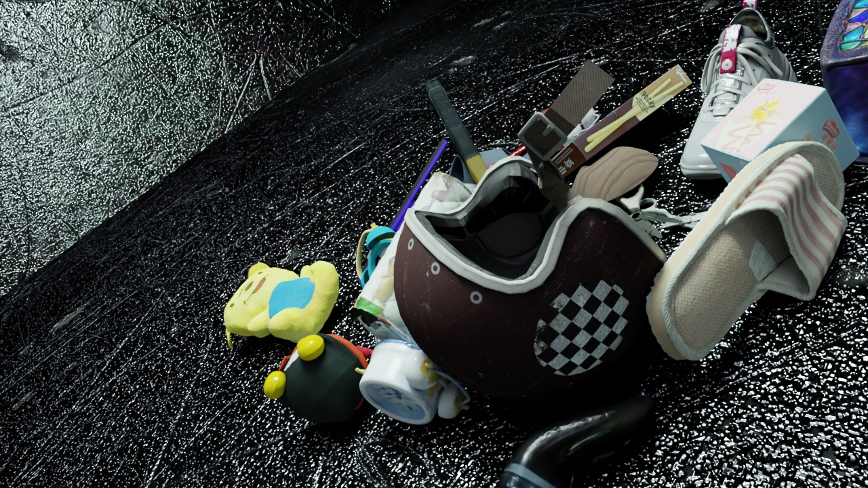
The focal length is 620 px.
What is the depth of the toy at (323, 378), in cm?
70.6
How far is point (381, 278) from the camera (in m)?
0.659
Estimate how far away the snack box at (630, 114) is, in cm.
86.5
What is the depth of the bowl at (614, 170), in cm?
80.0
